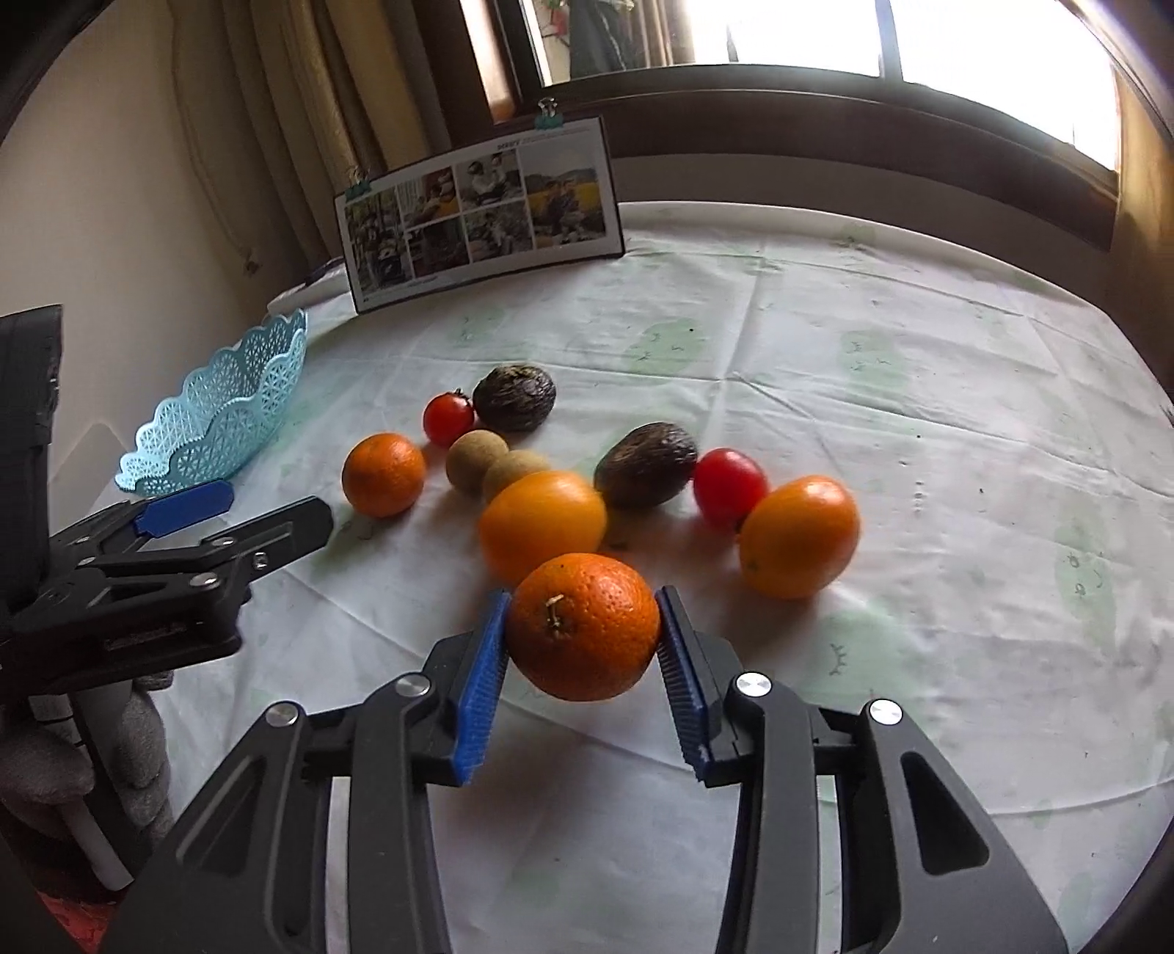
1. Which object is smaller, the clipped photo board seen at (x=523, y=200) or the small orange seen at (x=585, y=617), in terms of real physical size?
the small orange
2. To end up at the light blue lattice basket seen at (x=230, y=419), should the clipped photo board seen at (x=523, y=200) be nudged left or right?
left
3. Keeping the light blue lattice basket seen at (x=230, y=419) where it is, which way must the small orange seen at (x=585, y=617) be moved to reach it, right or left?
left
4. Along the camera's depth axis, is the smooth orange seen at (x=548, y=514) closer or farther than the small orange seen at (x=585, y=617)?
farther
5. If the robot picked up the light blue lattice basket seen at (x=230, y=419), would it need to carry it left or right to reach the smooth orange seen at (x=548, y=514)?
right
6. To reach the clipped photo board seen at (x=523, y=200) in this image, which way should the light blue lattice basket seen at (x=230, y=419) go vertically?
up
